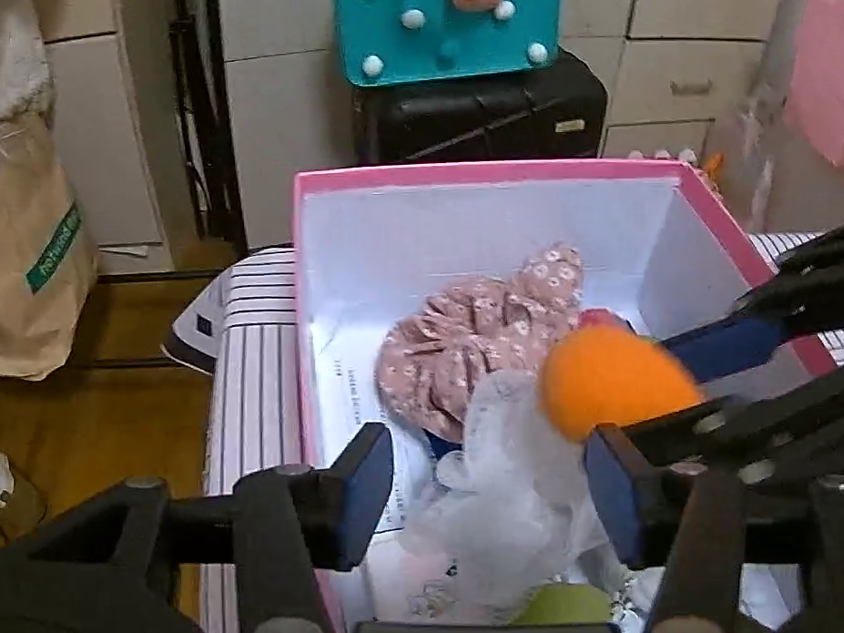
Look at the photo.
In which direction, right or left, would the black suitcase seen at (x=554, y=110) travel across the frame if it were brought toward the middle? left
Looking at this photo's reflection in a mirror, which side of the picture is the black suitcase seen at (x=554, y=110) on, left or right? left
